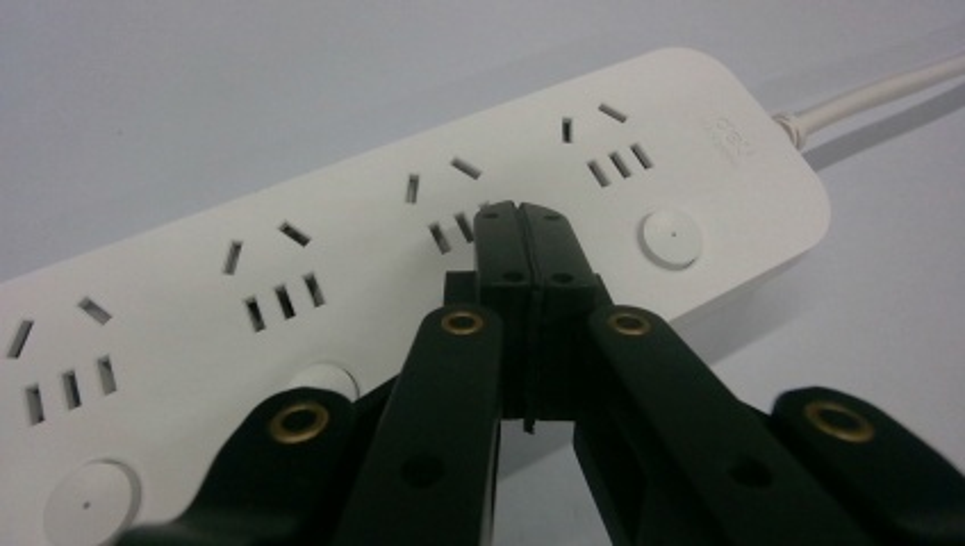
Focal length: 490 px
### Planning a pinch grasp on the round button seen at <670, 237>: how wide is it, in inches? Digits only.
0.6

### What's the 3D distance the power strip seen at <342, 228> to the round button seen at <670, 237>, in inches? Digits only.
2.9

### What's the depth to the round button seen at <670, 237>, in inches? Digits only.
4.4

